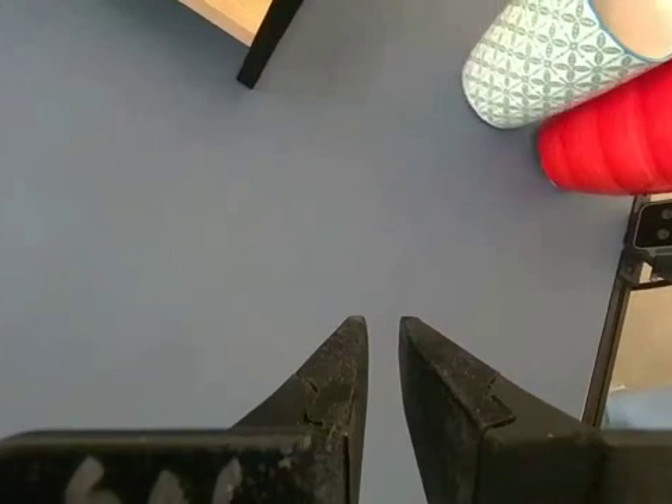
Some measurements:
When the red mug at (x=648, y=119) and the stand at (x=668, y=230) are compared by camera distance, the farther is the stand.
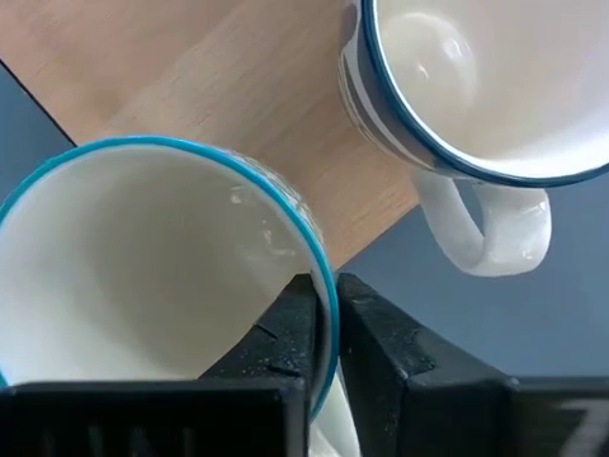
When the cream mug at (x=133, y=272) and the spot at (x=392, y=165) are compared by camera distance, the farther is the spot at (x=392, y=165).
